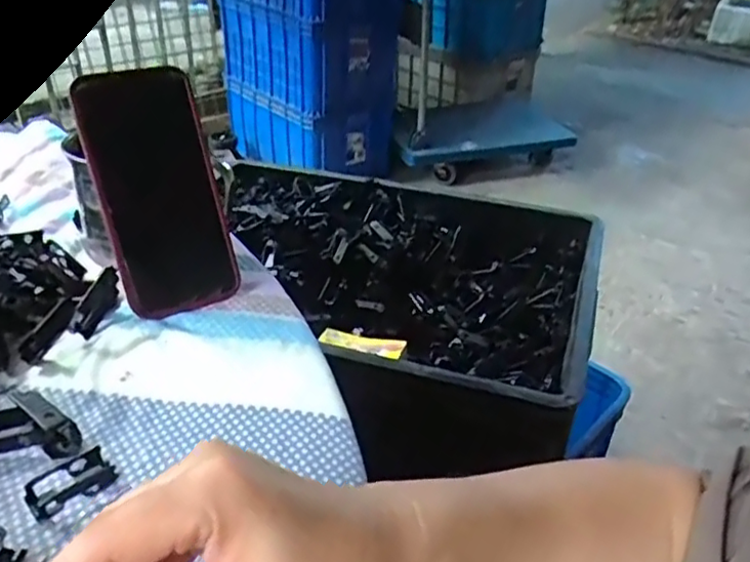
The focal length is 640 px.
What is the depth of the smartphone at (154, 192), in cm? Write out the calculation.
Opposite edges: (124, 70), (189, 310)
Real size parallel to the image plane ≈ 16.6 cm
Apparent size = √((189 − 124)² + (310 − 70)²) = 249 px
Depth = focal length × real size ÷ apparent size = 640 × 16.6 ÷ 249 = 42.7 cm
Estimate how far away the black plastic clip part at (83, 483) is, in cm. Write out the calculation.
Opposite edges: (27, 506), (110, 462)
Real size parallel to the image plane ≈ 4.6 cm
Apparent size = √((110 − 27)² + (506 − 462)²) = 94 px
Depth = focal length × real size ÷ apparent size = 640 × 4.6 ÷ 94 = 31.3 cm
